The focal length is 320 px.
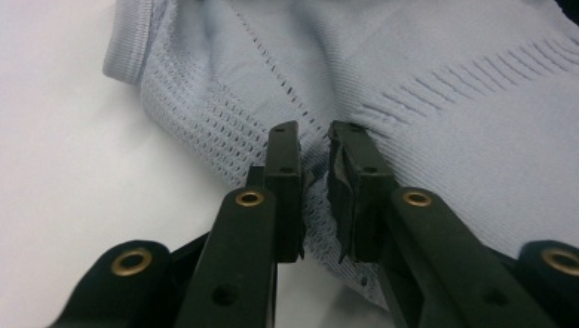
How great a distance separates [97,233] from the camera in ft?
0.417

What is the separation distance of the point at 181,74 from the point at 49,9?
14.5 cm

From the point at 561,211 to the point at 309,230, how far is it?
0.073 m

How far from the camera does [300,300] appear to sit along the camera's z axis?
0.113 m

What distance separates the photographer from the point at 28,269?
4.76 inches

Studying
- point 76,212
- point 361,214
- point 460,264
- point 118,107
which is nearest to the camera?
point 460,264

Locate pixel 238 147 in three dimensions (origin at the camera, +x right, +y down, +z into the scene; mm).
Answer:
(-17, -5, 108)

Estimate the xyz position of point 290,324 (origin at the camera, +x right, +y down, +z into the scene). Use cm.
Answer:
(0.0, 5.5, 11.0)

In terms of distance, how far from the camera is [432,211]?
2.76 inches

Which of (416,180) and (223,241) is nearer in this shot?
(223,241)

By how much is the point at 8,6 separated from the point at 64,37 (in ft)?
0.182

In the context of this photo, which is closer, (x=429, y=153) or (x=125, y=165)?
(x=429, y=153)

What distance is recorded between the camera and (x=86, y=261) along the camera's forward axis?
12.2cm

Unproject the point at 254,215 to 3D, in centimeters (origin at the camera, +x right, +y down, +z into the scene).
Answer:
(-0.8, 1.1, 7.0)

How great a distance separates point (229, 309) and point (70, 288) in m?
0.100

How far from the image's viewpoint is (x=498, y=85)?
10.8 cm

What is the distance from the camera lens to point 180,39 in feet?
0.462

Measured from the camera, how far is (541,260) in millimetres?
60

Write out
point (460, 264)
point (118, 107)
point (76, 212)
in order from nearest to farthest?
point (460, 264) → point (76, 212) → point (118, 107)

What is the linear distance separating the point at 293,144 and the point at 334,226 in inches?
1.12

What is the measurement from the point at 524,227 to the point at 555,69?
0.070m

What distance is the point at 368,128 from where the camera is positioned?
0.100 metres
